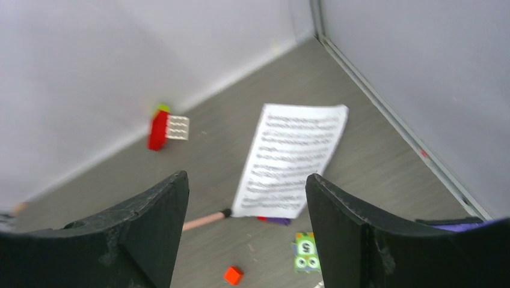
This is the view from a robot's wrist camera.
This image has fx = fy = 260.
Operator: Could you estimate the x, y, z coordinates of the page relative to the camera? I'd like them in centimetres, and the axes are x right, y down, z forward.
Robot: (11.4, -3.9, 61.3)
